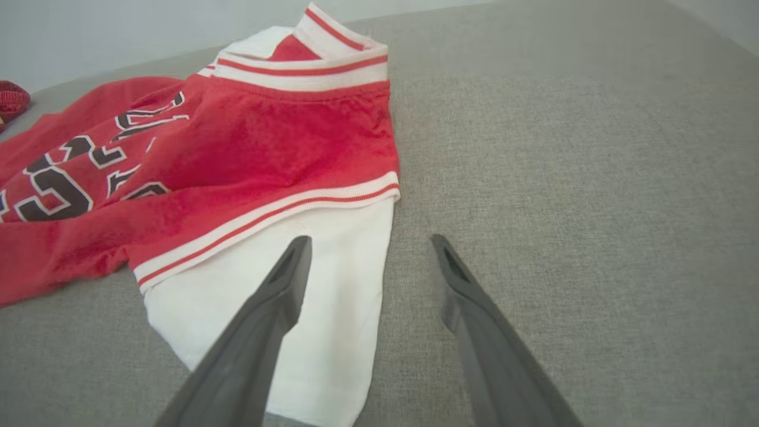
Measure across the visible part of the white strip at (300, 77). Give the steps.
True size ≈ 8.6 cm
Opposite edges: (233, 79), (386, 76)
Size in pixels = sqrt((386 - 233)^2 + (79 - 76)^2) = 153 px
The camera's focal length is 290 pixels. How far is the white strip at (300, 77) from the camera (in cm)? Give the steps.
Depth = focal length * true size / size in pixels = 290 * 8.6 / 153 = 16.3 cm
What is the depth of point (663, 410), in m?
0.099
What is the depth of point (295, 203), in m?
0.162
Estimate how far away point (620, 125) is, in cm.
17.6
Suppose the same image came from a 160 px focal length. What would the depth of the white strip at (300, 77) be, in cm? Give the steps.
Depth = focal length * true size / size in pixels = 160 * 8.6 / 153 = 9.0 cm
